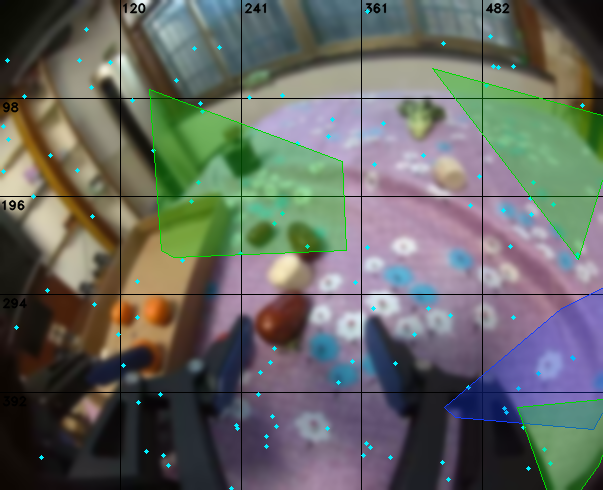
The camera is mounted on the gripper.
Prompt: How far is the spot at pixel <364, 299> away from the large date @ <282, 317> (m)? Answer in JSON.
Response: {"estimate_m": 0.065}

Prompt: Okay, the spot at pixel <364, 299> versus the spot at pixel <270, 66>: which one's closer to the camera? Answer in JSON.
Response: {"estimate": "spot at pixel <364, 299>"}

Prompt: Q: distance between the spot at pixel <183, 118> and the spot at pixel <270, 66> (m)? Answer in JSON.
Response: {"estimate_m": 0.877}

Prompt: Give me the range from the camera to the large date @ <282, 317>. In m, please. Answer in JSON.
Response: {"estimate_m": 0.165}

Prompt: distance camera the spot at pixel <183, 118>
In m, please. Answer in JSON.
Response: {"estimate_m": 1.469}

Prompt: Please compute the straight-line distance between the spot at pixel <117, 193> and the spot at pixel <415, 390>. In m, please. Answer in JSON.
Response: {"estimate_m": 2.141}

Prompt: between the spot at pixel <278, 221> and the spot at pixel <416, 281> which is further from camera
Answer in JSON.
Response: {"estimate": "spot at pixel <278, 221>"}

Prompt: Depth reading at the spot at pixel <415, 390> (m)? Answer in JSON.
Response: {"estimate_m": 0.066}

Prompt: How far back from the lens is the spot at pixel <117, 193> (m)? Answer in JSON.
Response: {"estimate_m": 1.368}

